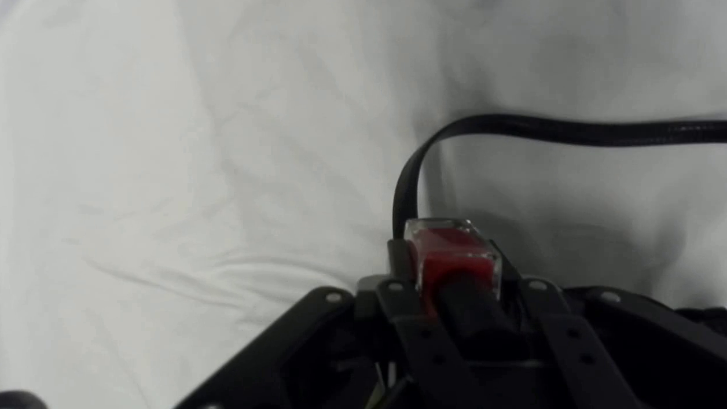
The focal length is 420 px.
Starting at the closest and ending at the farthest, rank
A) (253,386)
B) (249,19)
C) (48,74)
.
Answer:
(253,386) < (249,19) < (48,74)

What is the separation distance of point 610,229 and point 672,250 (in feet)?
0.135

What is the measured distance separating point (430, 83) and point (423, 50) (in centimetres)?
2.1

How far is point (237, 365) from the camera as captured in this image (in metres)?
0.092

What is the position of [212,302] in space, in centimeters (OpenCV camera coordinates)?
(-13.3, 8.6, 37.5)

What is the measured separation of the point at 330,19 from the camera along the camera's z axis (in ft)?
0.928

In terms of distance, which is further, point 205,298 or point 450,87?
point 205,298

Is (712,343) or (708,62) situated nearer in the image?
(712,343)

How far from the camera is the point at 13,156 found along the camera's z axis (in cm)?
37.5

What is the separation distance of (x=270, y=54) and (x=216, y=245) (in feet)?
0.532

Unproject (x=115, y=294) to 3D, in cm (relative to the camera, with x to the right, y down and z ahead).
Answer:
(-23.2, 8.4, 39.9)

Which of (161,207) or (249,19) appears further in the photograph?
(161,207)

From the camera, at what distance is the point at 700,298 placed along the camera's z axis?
0.942 ft

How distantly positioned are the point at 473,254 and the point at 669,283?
230 mm

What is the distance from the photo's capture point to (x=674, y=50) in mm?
246

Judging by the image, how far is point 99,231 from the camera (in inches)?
14.97

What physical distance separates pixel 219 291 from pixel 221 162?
0.115 m

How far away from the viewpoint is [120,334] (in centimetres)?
41.4

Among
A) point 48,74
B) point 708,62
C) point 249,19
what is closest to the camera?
point 708,62

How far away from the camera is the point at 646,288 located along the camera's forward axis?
294 mm

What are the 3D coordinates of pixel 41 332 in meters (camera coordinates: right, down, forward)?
(-0.333, 0.133, 0.441)

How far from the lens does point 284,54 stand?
0.975ft

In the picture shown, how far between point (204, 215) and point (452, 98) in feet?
0.714
